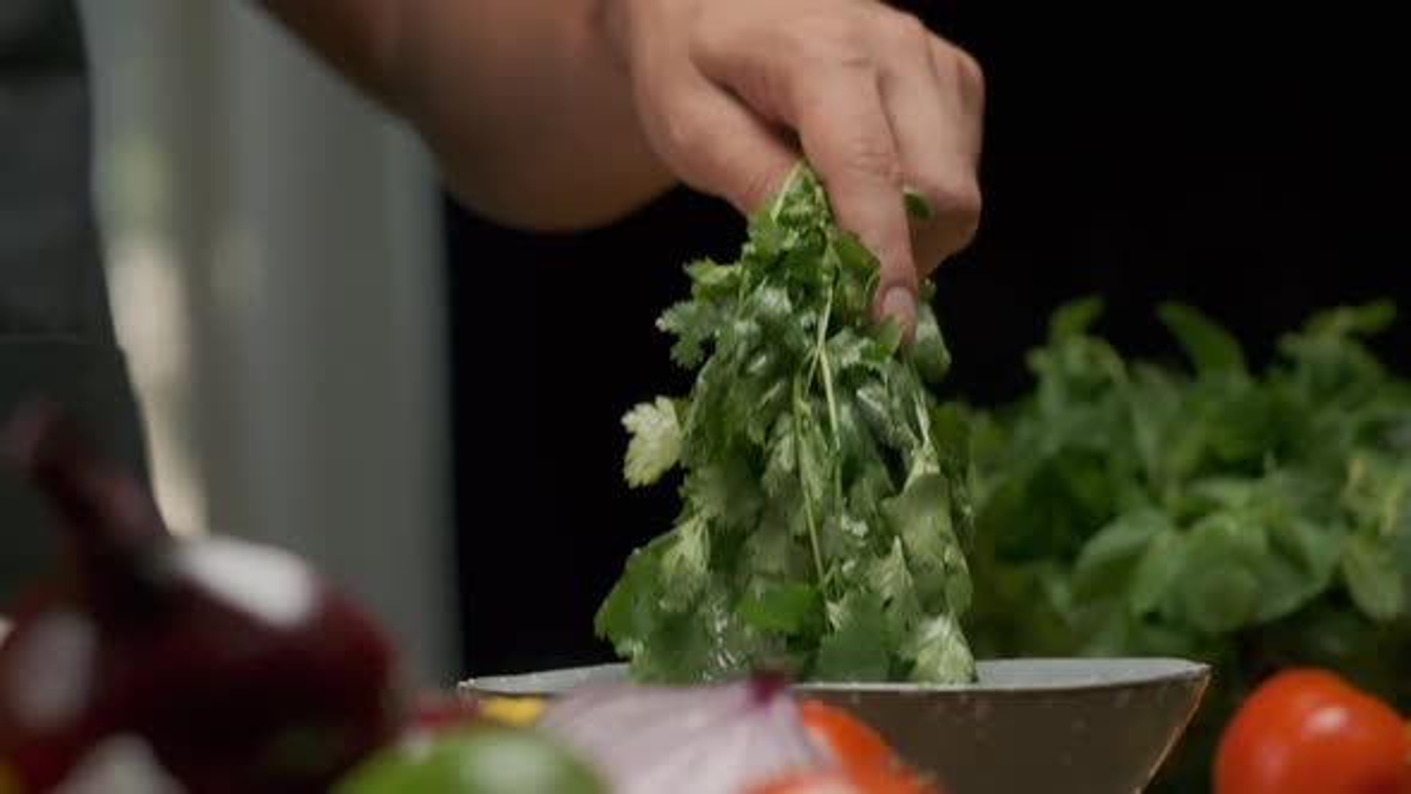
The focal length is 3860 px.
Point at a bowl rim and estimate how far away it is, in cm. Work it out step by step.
Pixel: (1003, 685)
Edges: (457, 685), (1204, 678)
Apparent size = √((1204 − 457)² + (685 − 678)²) = 747 px
True size ≈ 22.2 cm
Distance from the camera = focal length × true size / apparent size = 3860 × 22.2 / 747 = 114.7 cm
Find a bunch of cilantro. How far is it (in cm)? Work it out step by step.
Pixel: (797, 474)
Edges: (797, 675), (802, 163)
Apparent size = √((802 − 797)² + (675 − 163)²) = 512 px
True size ≈ 16.0 cm
Distance from the camera = focal length × true size / apparent size = 3860 × 16.0 / 512 = 120.6 cm
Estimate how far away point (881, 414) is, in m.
1.206
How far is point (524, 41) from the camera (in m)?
1.672
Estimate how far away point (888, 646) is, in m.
1.158
